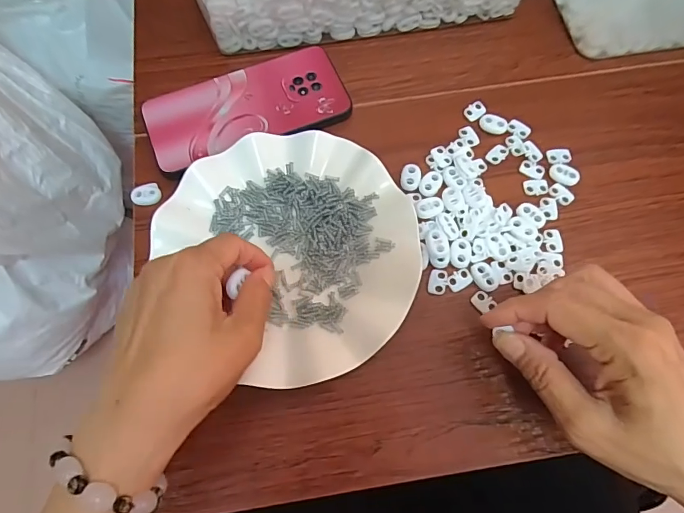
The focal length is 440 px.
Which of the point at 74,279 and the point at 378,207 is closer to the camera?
the point at 378,207

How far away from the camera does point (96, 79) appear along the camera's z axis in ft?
2.033

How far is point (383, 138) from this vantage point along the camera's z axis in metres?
0.367

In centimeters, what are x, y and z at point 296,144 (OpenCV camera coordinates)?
(-3.6, -8.7, 34.2)

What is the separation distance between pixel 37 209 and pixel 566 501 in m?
0.633

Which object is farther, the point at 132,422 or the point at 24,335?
the point at 24,335

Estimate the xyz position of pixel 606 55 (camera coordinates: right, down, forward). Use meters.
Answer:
(0.233, -0.178, 0.395)

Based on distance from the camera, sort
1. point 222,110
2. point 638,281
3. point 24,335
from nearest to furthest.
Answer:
point 638,281 < point 222,110 < point 24,335

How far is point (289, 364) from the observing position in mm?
282

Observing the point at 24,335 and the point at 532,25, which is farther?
the point at 24,335

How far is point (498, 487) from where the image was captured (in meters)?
0.368

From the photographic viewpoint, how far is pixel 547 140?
364 millimetres

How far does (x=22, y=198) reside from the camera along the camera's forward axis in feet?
1.671

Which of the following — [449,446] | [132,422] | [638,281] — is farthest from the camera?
[638,281]

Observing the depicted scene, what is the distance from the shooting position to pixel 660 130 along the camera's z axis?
376mm

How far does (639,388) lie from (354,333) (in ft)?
0.513

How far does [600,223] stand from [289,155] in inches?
9.56

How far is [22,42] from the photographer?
629 mm

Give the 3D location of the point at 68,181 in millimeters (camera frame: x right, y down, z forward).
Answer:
(-344, -95, 543)

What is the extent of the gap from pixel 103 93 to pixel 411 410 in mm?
618

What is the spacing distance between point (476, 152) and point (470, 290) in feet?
0.385

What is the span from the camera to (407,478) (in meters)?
0.276

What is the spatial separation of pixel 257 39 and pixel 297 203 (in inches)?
6.44
